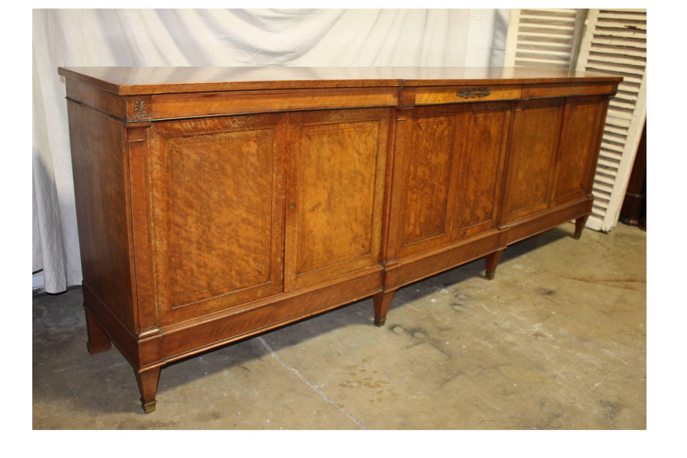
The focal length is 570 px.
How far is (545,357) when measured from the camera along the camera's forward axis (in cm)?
275

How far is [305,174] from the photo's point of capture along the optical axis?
7.87 ft

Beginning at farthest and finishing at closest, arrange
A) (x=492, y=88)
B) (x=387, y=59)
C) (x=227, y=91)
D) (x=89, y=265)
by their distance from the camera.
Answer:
(x=387, y=59) > (x=492, y=88) > (x=89, y=265) > (x=227, y=91)

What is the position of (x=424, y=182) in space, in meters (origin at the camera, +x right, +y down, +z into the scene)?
(0.41, -0.23, 2.89)

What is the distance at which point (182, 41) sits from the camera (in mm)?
2953

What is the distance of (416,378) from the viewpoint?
252 centimetres

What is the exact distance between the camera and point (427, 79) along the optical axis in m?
2.63

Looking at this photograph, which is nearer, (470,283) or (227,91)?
(227,91)

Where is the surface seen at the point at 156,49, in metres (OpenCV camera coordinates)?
(-0.95, -0.91, 2.90)

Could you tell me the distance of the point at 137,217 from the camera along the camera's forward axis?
78.1 inches

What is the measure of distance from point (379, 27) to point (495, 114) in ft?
3.43

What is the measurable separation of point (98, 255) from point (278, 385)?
0.92 meters

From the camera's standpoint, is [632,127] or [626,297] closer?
[626,297]

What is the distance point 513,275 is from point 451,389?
1.38 m

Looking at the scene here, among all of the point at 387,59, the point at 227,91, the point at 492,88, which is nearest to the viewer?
the point at 227,91

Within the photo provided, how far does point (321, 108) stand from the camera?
91.3 inches

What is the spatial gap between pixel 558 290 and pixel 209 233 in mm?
2254

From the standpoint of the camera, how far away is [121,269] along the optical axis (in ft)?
6.96

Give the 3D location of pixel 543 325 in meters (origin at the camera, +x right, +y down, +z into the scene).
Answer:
(1.07, 0.51, 3.04)

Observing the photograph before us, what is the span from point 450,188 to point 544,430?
1293 mm

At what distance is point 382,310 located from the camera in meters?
2.91

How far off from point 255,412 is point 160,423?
357 mm

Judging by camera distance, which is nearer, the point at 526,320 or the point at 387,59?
the point at 526,320
